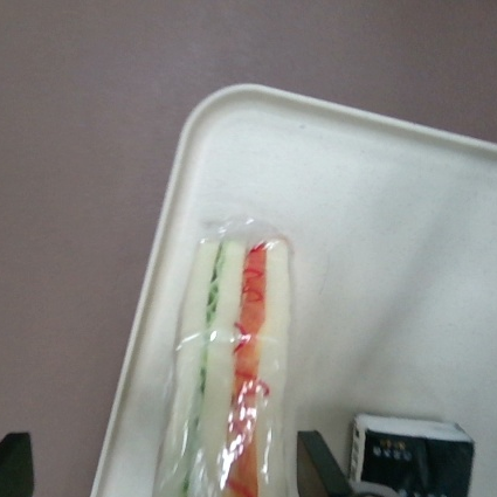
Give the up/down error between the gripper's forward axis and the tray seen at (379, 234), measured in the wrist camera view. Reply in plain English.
Moving 6.7 centimeters up aligns it.
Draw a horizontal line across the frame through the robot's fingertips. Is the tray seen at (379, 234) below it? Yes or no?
No.
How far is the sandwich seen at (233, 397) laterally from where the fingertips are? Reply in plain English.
It comes to 2.5 centimeters to the right.
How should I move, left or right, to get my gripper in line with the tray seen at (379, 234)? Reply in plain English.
From what I can see, right.
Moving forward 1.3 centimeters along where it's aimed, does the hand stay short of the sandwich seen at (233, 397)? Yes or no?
yes
